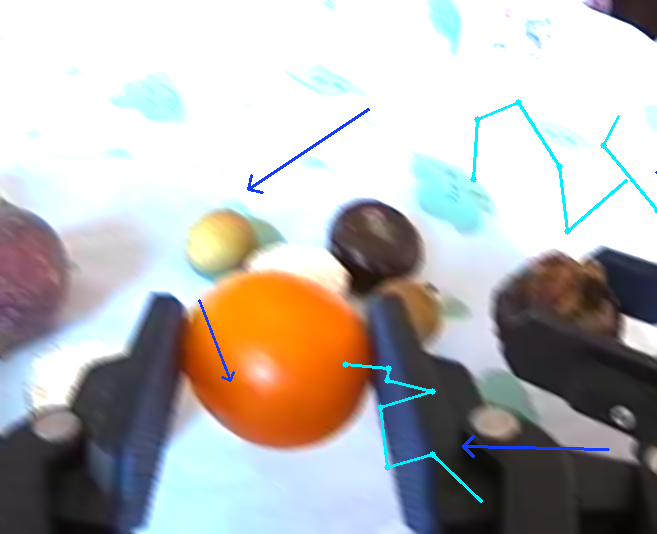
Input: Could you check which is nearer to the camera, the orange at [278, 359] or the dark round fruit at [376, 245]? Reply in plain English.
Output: Going with the orange.
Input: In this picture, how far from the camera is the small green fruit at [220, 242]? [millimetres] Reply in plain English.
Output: The camera is 219 mm from the small green fruit at [220, 242].
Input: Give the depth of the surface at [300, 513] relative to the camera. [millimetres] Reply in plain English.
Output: The surface at [300, 513] sits about 158 mm away.
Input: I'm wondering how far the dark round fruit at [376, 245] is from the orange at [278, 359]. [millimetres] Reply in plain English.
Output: It comes to 129 mm.
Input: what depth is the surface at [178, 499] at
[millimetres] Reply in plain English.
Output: I'd say 154 mm.
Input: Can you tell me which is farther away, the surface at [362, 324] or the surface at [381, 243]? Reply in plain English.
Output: That would be the surface at [381, 243].
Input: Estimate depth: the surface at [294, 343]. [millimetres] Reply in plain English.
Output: Somewhere near 106 mm.
